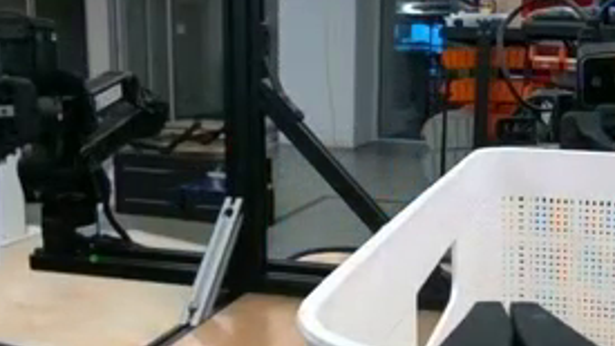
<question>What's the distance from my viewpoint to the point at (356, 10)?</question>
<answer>196.8 in</answer>
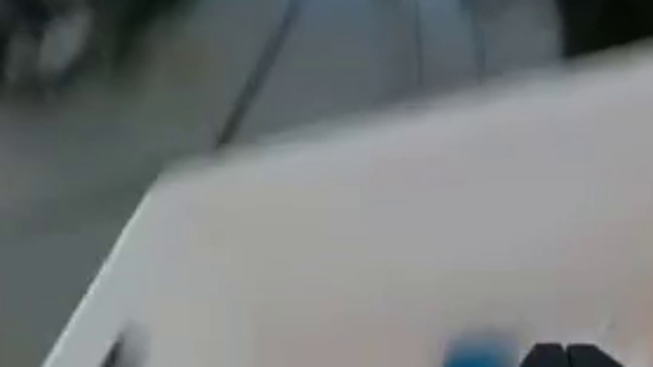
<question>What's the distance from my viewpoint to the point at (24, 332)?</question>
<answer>91.1 in</answer>
